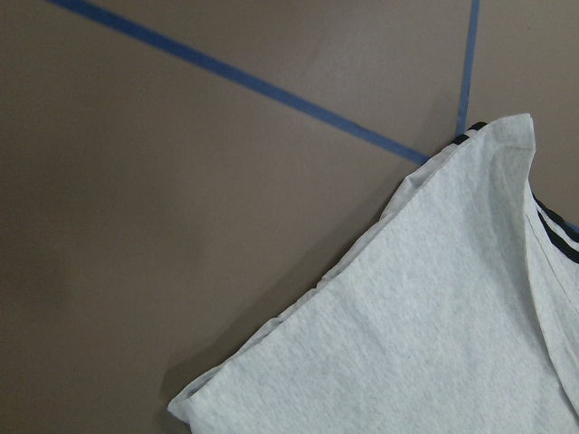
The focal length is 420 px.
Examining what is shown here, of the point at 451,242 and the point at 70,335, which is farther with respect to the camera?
the point at 451,242

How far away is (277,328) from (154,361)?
73 mm

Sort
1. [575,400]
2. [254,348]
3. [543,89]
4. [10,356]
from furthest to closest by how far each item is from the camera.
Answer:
[543,89]
[575,400]
[254,348]
[10,356]

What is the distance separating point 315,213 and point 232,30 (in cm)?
13.2

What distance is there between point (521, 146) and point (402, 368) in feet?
0.683

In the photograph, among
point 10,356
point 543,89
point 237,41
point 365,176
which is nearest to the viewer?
point 10,356

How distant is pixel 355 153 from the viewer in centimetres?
30.7

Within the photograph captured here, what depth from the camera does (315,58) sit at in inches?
11.87

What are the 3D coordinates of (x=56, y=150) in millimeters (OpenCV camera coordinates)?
(-124, -37, 222)

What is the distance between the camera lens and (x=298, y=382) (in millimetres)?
259

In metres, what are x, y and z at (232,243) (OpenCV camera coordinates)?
(-0.035, 0.015, 0.259)

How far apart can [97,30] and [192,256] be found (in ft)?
0.454

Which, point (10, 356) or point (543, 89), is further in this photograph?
point (543, 89)

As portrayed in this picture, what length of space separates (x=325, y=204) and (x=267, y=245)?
0.052m

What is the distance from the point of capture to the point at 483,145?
0.344 m

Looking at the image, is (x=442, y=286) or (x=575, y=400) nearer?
(x=442, y=286)

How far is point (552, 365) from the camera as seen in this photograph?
0.361 metres

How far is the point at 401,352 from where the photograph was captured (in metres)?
0.290

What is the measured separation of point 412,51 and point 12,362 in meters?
0.343

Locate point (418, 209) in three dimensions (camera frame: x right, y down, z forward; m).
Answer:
(0.096, -0.008, 0.315)

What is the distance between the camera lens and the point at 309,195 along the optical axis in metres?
0.286

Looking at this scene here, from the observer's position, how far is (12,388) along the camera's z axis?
20.2cm

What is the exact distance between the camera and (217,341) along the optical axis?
0.809ft
